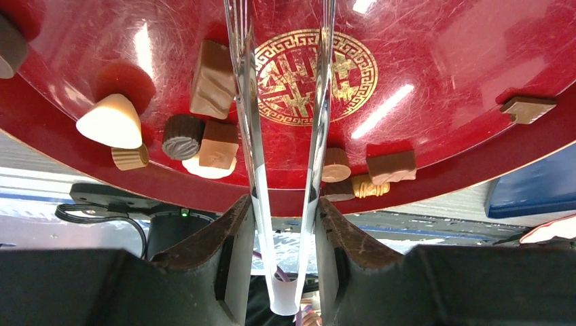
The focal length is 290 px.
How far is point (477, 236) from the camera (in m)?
0.476
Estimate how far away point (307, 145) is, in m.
0.207
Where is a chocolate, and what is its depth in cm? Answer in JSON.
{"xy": [212, 94], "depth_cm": 13.5}
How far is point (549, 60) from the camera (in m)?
0.140
